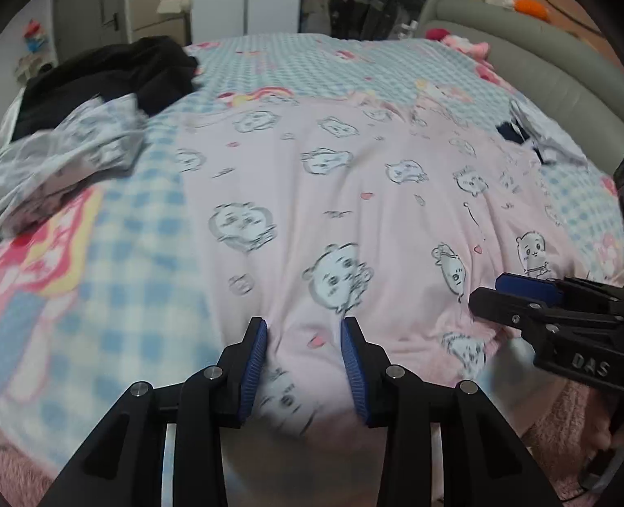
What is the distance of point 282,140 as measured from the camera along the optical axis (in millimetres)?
217

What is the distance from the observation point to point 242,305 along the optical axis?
0.115 meters

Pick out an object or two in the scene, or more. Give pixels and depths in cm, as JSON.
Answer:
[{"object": "pink pyjama trousers", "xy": [347, 194], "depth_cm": 17.5}, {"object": "checked bed cover", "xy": [143, 243], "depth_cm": 13.1}]

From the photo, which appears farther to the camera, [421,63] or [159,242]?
[421,63]

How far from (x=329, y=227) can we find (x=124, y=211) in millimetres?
146

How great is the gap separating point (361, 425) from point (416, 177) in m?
0.193

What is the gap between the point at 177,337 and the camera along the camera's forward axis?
9.9 centimetres

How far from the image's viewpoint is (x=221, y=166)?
18.7 cm

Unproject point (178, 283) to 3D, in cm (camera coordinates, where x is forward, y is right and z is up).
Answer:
(11.7, -6.9, -1.5)

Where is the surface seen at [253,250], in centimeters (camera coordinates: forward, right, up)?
(13.7, -3.2, 0.2)

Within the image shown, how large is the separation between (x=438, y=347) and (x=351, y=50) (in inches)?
40.20

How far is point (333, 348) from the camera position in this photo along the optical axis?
0.109m

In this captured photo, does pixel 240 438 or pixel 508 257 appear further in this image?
pixel 508 257

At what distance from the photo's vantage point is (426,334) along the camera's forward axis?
118 millimetres

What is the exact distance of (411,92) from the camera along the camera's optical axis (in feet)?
1.448

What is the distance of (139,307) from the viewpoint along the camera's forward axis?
0.106 meters

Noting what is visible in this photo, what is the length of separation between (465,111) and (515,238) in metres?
0.429

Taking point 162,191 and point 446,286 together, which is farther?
point 162,191
